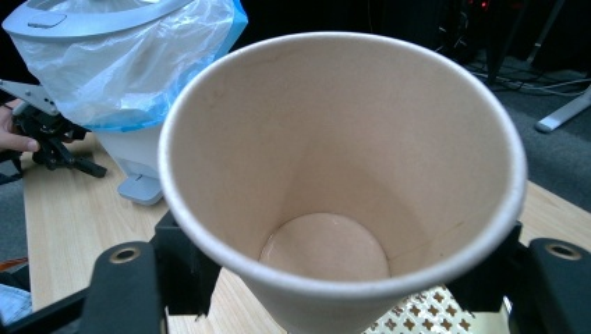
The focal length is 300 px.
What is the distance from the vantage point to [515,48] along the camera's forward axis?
1.916 m

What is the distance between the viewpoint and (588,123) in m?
1.462

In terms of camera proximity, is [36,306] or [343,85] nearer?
[343,85]

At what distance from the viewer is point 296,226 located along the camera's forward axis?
0.522 feet

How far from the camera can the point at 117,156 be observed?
0.405 meters

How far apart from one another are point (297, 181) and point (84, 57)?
0.838 ft

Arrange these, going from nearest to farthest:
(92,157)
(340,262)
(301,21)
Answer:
(340,262), (92,157), (301,21)

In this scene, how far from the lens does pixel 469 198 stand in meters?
0.074

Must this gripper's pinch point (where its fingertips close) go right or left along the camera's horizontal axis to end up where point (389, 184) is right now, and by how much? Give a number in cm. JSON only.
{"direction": "right", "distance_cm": 2.8}

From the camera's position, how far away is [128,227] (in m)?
0.415

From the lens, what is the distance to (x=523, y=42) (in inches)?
73.56

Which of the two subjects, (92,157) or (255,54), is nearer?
(255,54)

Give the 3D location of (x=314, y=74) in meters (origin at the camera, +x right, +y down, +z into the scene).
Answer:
(0.006, -0.029, 0.094)

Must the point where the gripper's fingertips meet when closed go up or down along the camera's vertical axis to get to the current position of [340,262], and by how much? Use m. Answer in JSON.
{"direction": "down", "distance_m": 0.037}

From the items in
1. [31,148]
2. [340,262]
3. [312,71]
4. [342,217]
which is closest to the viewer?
[312,71]

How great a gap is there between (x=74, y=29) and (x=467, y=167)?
0.323 m

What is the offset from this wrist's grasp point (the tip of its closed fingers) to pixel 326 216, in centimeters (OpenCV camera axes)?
(0.8, 2.0, 5.0)

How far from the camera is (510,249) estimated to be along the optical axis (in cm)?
7.0

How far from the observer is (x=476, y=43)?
1.891 meters

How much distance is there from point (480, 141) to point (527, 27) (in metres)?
2.360

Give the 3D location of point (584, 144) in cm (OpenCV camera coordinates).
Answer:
(131.5, -10.3, 136.8)

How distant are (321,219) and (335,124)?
0.066m

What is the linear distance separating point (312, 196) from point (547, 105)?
1.974 m

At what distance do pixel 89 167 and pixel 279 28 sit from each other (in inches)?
60.26

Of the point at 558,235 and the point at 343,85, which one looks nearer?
the point at 343,85

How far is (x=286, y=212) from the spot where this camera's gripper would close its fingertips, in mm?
47

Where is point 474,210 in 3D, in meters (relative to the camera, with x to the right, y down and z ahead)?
(0.041, 0.010, 0.069)
